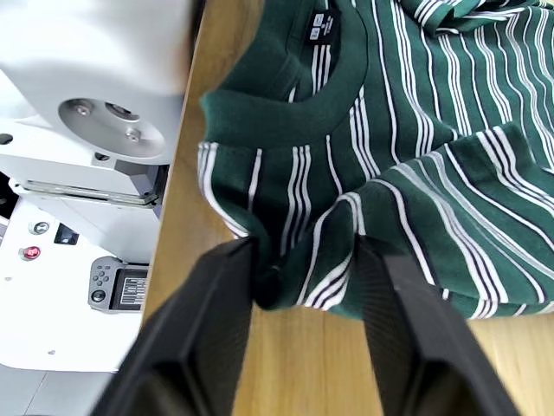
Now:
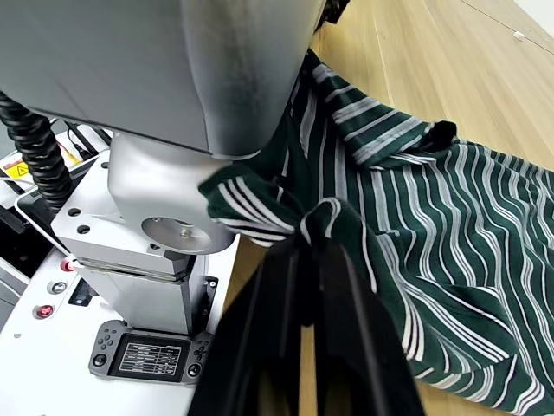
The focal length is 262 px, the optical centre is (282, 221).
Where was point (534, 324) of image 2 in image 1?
out of view
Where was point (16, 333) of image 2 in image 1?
[7, 276]
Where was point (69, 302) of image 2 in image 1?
[55, 241]
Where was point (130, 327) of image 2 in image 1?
[124, 262]
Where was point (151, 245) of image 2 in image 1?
[96, 155]
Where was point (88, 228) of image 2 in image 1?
[11, 137]
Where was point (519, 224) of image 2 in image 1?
out of view
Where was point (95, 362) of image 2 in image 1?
[94, 298]
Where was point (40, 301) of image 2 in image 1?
[24, 242]
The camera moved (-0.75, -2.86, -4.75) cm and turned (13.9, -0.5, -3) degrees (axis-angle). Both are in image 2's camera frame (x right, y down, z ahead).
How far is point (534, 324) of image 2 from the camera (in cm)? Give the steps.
Match in image 1: out of view, so can't triangulate
Depth by eye: about 20.1 cm
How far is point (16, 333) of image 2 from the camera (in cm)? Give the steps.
Match in image 1: (7, 276)
Lens distortion: small
Corrected for the turn = (7, 276) rotated by (-13.9, 0.5, 3) degrees = (-14, 330)
Disparity in x = -14 - 16 = -30 px
Pixels from centre = -14 - 282 = -296 px
Depth = (focal length * move right - pixels from centre * move ahead) / disparity = (262 * (-0.75) - (-296) * (-4.75)) / (-30) = (-196.5 - 1406) / (-30) = -1602.5 / (-30) = 53.4 cm
